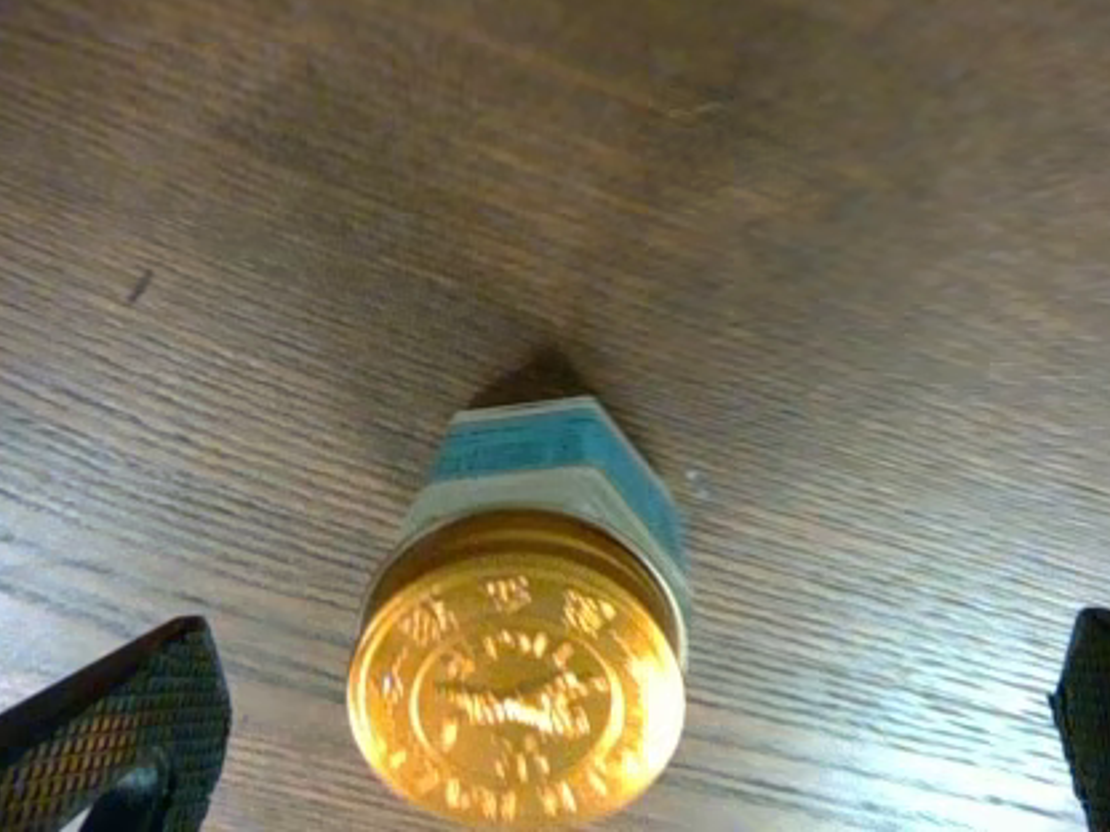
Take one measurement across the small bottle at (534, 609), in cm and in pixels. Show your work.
Physical size ~ 3.8 cm
Edges: (368, 592), (686, 625)
Apparent size = sqrt((686 - 368)**2 + (625 - 592)**2) = 320 px
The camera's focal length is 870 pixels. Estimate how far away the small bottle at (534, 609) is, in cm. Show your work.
Distance from the camera = focal length * physical size / apparent size = 870 * 3.8 / 320 = 10.3 cm
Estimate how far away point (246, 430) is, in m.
0.142
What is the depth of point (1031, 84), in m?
0.134
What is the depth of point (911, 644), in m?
0.159
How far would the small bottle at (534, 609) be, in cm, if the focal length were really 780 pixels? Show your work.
Distance from the camera = focal length * physical size / apparent size = 780 * 3.8 / 320 = 9.3 cm
